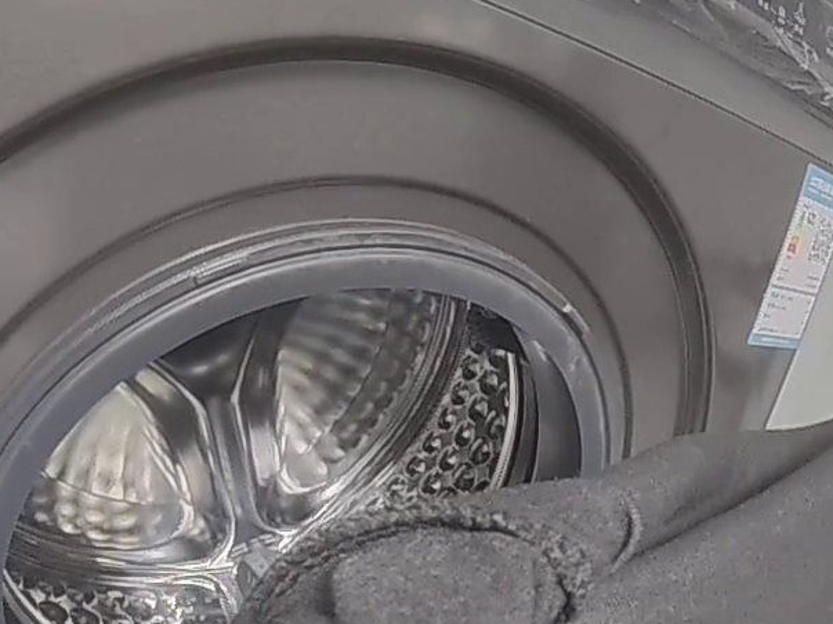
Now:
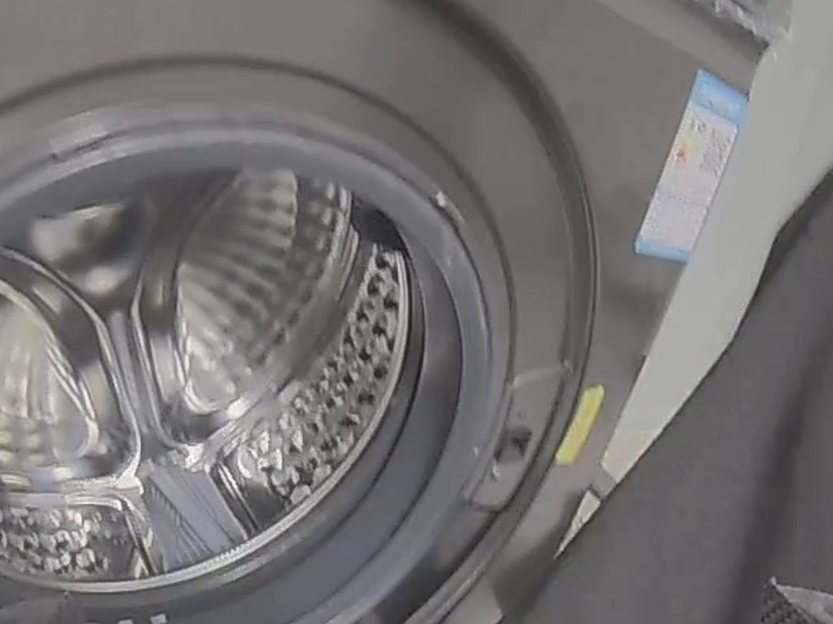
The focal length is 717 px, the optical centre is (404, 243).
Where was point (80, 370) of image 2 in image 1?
[177, 451]
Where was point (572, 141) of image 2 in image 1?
[691, 241]
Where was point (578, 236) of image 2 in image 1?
[693, 331]
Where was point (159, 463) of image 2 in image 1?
[252, 545]
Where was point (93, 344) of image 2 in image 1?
[191, 426]
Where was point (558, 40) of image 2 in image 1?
[679, 144]
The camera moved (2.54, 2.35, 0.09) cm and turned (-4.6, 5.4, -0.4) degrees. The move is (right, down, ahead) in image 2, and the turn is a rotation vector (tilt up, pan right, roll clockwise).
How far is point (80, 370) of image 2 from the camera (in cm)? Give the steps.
Match in image 1: (177, 451)
Lens distortion: too large to triangulate
Estimated depth ≈ 56.9 cm
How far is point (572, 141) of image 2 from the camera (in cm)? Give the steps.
Match in image 1: (691, 241)
Lens distortion: too large to triangulate
Estimated depth ≈ 35.2 cm
